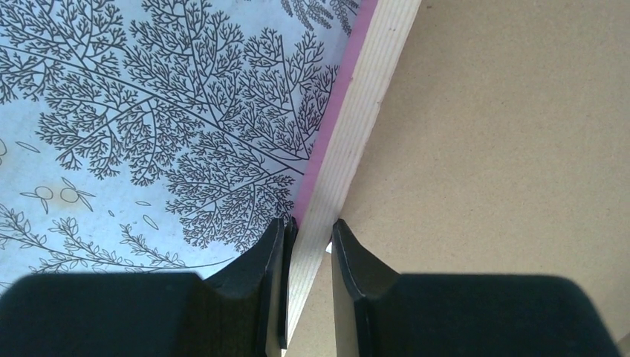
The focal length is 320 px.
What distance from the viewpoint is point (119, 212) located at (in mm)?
139

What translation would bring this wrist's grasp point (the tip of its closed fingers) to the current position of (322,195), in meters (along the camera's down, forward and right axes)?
(-0.013, -0.012, 0.005)

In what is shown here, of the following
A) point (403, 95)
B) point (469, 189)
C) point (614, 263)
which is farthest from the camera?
point (614, 263)

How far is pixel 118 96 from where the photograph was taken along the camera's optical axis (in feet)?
0.398

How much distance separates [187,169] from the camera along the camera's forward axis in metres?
0.138

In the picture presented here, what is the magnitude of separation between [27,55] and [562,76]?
0.217 meters

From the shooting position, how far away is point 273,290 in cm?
7.5

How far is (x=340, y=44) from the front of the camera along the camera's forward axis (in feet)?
0.423

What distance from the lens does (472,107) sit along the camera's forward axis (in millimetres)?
144

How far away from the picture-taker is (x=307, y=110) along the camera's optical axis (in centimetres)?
13.7

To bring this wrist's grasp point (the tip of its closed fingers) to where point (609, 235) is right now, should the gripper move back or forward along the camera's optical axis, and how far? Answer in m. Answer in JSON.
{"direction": "forward", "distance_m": 0.042}

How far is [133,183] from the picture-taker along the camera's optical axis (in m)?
0.136

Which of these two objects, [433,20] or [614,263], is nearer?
[433,20]

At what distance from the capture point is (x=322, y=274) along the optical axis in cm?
17.3

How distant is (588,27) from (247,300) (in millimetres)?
181

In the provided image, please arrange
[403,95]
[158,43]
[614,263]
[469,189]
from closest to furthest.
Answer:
[158,43] < [403,95] < [469,189] < [614,263]

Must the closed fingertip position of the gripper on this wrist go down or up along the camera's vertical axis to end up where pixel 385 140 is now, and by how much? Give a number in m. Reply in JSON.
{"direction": "up", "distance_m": 0.037}

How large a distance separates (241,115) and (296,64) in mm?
31

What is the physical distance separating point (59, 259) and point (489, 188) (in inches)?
8.18

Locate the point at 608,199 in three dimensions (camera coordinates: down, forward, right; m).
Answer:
(0.010, 0.179, 0.165)

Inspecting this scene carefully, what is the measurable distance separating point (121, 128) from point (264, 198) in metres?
0.065

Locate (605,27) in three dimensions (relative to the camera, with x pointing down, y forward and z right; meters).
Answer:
(-0.069, 0.142, 0.129)

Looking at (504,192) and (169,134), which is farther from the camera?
(504,192)

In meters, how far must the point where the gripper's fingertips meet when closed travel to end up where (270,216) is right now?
0.021

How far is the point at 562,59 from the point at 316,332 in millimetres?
189

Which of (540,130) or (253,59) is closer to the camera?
(253,59)

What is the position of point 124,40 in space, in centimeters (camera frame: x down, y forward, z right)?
(-5.1, 11.4, -7.0)
